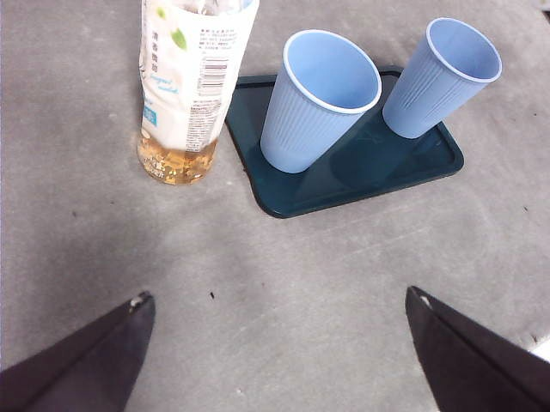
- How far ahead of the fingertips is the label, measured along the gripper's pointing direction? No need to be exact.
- Roughly 135 mm.
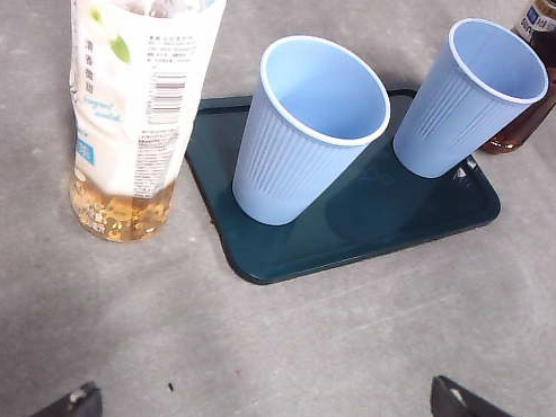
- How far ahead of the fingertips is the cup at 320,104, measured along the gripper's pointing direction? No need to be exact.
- Roughly 265 mm.
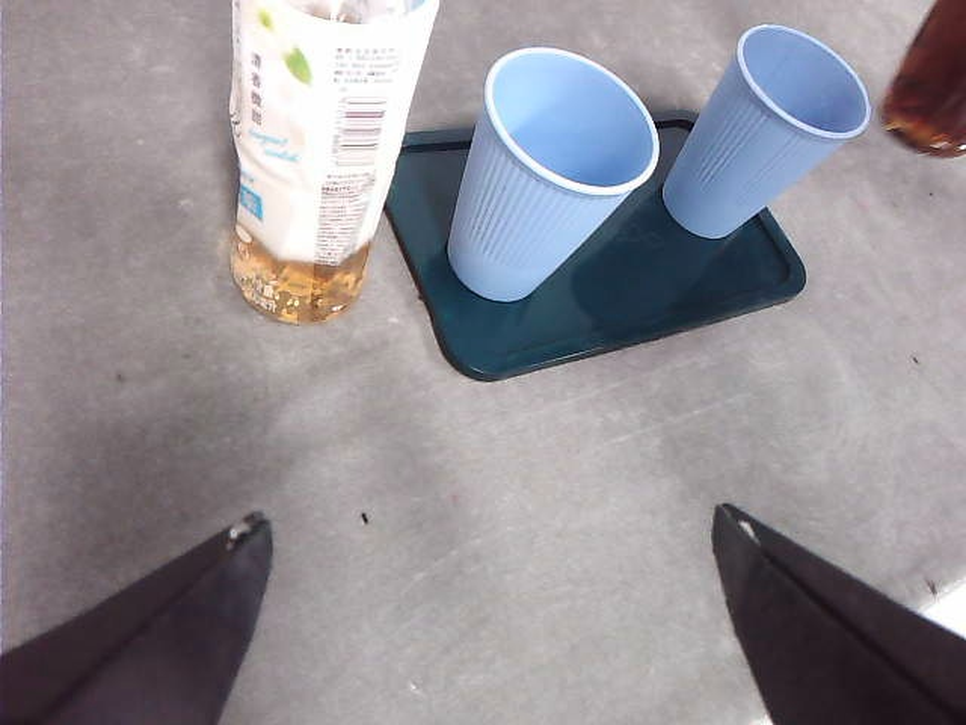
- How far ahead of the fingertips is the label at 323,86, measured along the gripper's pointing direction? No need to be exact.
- Roughly 133 mm.
